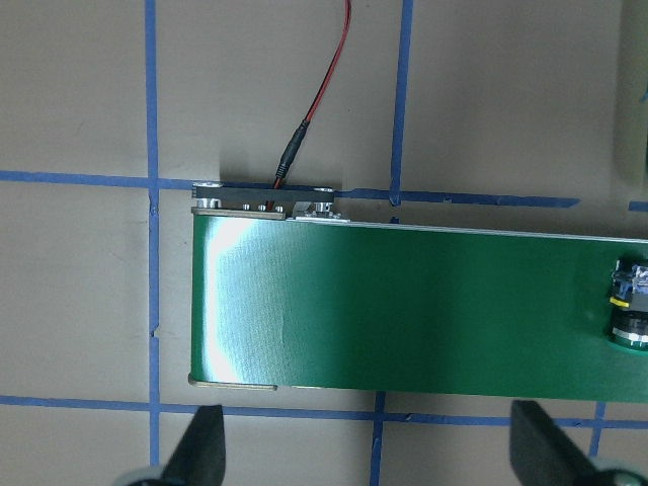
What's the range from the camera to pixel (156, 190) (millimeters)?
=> approx. 464 millimeters
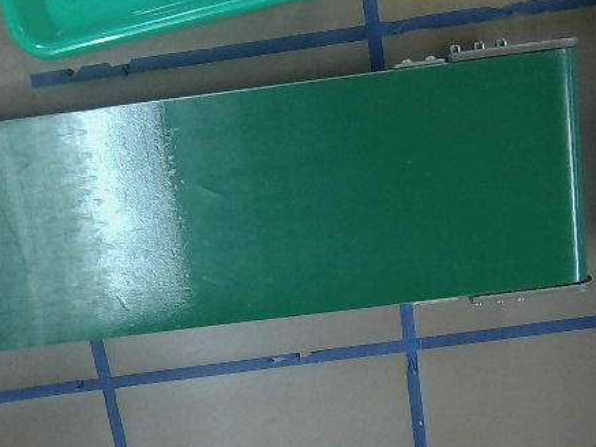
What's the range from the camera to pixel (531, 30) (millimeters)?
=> approx. 436 millimeters
